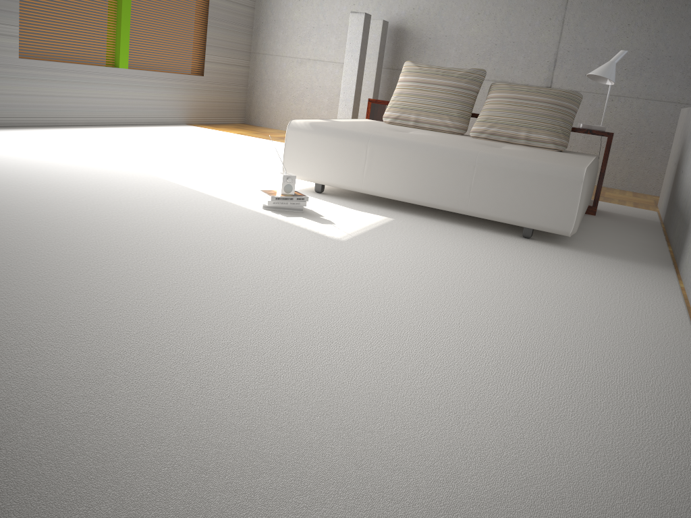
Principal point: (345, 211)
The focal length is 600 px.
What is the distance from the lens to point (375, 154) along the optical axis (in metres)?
4.19

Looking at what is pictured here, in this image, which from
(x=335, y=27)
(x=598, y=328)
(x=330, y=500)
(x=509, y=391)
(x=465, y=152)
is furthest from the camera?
(x=335, y=27)

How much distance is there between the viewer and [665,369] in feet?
6.98

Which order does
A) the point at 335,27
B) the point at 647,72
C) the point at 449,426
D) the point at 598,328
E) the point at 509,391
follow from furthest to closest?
1. the point at 335,27
2. the point at 647,72
3. the point at 598,328
4. the point at 509,391
5. the point at 449,426

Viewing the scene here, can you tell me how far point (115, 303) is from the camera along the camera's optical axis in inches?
82.1

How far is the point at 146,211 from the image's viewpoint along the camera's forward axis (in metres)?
3.36

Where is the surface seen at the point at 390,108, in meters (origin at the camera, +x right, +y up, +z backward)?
(0.41, 0.94, -5.47)

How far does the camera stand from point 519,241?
382cm

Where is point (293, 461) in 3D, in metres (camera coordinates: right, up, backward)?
(-0.12, -0.57, -1.36)

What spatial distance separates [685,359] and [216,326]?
1740 millimetres

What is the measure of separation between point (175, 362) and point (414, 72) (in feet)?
14.2

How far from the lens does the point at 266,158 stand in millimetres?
5986

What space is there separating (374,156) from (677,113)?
4524 mm

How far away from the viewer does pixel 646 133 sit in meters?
7.00

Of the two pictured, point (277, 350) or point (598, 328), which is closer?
point (277, 350)

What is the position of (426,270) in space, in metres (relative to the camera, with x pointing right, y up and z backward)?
(0.40, -0.29, -2.93)

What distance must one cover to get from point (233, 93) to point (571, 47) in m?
4.74

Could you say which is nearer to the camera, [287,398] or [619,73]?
[287,398]

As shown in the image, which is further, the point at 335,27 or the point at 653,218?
the point at 335,27

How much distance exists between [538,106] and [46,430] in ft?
14.7

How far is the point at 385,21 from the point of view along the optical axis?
310 inches

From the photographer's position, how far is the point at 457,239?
3662 millimetres

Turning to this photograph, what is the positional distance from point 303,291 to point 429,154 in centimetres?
189
